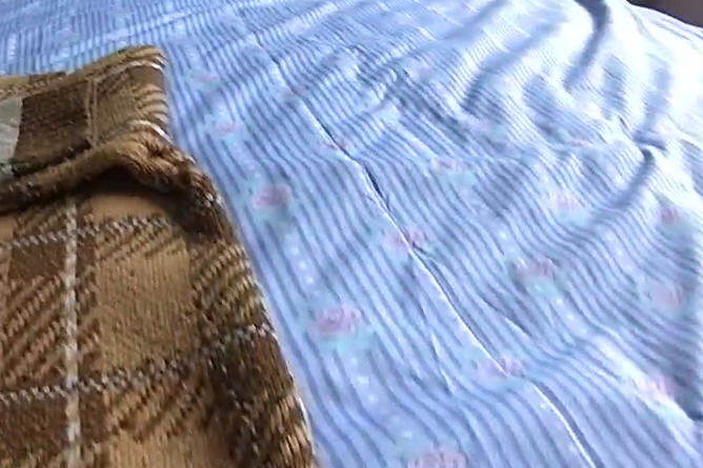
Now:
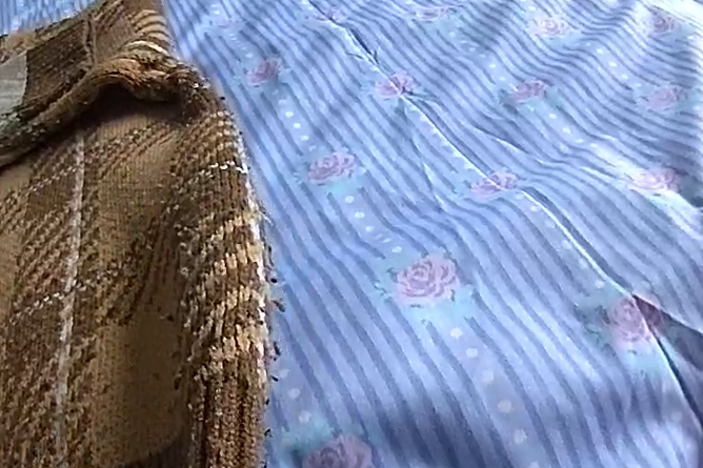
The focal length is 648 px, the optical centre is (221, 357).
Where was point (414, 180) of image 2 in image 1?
[420, 350]
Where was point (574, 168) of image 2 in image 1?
[579, 363]
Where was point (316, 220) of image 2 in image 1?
[317, 376]
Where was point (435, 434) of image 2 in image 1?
out of view
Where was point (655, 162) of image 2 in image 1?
[655, 366]
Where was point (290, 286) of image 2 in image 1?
hidden
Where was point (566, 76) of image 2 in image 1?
[574, 258]
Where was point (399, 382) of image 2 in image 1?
out of view
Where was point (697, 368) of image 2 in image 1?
out of view
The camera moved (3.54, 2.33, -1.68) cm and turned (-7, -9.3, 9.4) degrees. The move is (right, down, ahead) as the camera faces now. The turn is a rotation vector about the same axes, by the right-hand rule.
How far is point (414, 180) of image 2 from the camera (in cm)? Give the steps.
In image 1: (420, 350)
Lens distortion: too large to triangulate
Depth by eye ≈ 24.3 cm
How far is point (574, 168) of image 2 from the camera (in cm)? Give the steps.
In image 1: (579, 363)
Lens distortion: too large to triangulate
Depth by eye ≈ 21.4 cm
